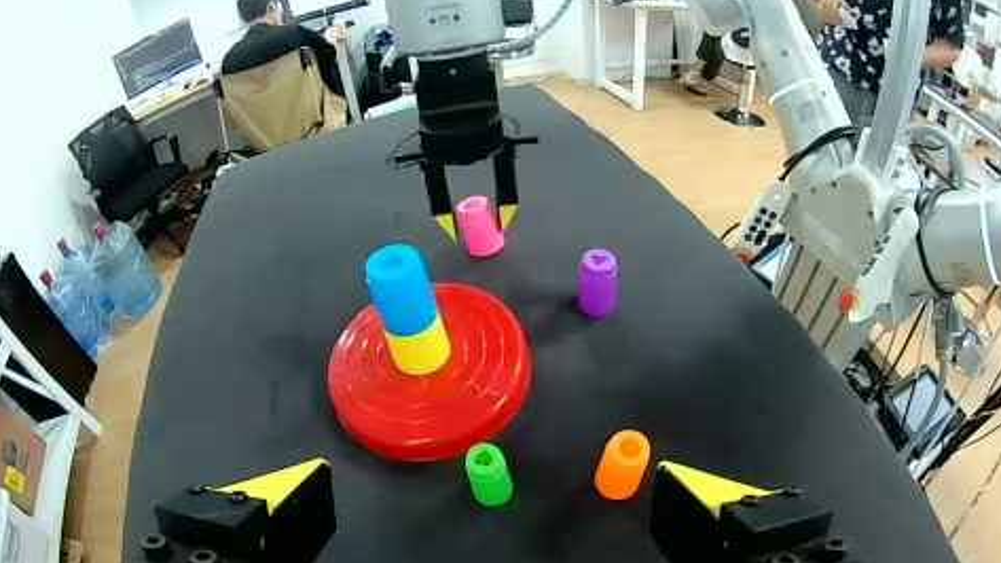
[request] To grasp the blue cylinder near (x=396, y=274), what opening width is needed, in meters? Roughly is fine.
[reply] about 0.04 meters
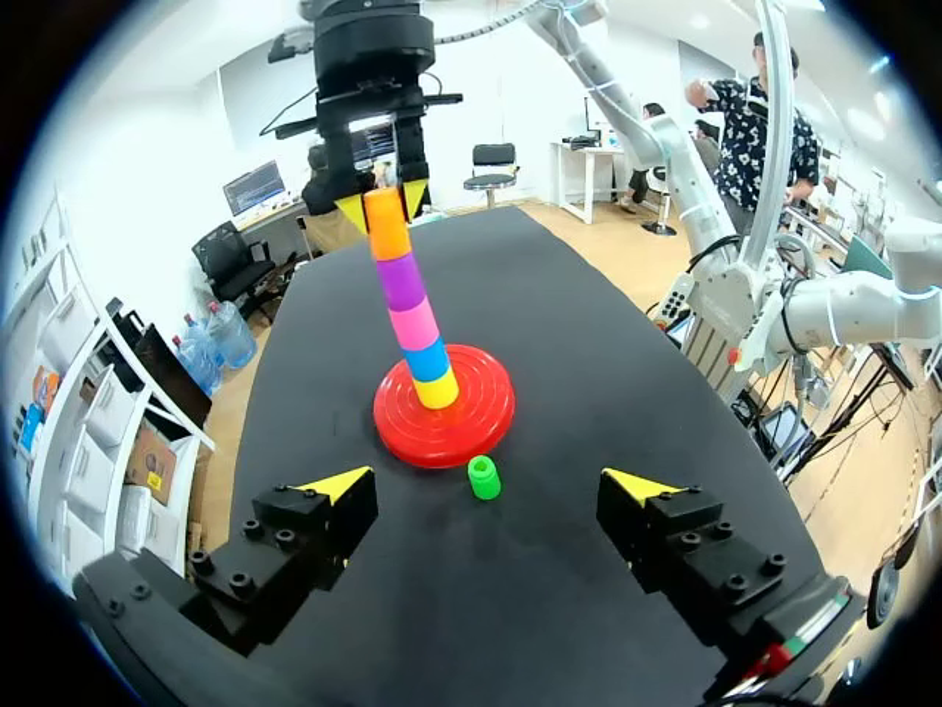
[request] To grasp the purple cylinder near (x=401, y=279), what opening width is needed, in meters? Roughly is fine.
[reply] about 0.03 meters
